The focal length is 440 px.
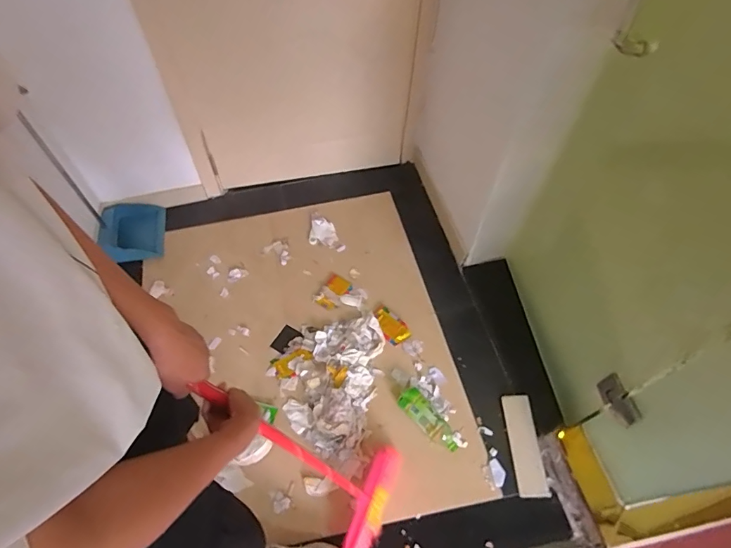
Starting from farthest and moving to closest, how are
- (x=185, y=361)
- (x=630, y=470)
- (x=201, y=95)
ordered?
(x=201, y=95) → (x=630, y=470) → (x=185, y=361)

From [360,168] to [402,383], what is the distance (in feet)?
2.85

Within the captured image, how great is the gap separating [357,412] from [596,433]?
62.3cm

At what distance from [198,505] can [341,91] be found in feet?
4.52

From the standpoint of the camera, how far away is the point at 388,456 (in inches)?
47.31

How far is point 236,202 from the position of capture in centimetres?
174.6

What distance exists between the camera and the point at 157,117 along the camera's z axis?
4.671ft

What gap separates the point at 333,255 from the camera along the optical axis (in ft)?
5.26

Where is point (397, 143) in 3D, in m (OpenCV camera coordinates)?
(0.115, -0.500, 1.699)

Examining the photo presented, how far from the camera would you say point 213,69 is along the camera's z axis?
151.1cm

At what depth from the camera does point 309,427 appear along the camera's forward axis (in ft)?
4.10

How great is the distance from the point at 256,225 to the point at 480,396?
979mm

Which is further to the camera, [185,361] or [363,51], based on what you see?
[363,51]

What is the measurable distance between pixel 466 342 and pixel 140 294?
113.3cm

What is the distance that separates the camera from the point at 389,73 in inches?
59.59

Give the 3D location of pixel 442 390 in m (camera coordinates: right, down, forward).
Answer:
(0.225, 0.347, 1.330)

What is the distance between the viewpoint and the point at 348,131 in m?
1.65

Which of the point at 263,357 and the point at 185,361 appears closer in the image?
the point at 185,361

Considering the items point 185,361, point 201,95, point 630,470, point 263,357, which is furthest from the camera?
point 201,95

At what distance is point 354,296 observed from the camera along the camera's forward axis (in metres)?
1.50

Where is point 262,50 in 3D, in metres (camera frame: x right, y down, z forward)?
(-0.359, -0.770, 1.487)

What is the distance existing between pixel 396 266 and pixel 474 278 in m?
0.27
